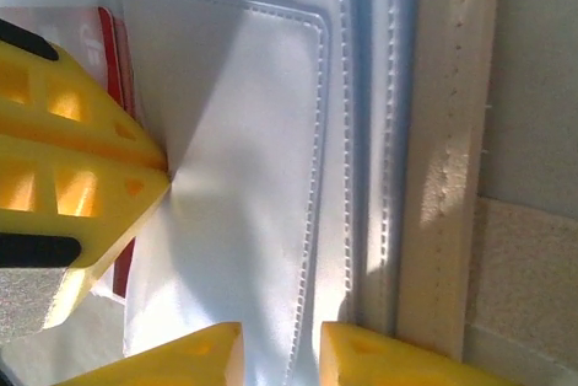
Prompt: Looking at this frame, how far are the fingertips from the soft strap at (574,282)? Give it in inches. Return JSON.
Response: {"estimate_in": 2}

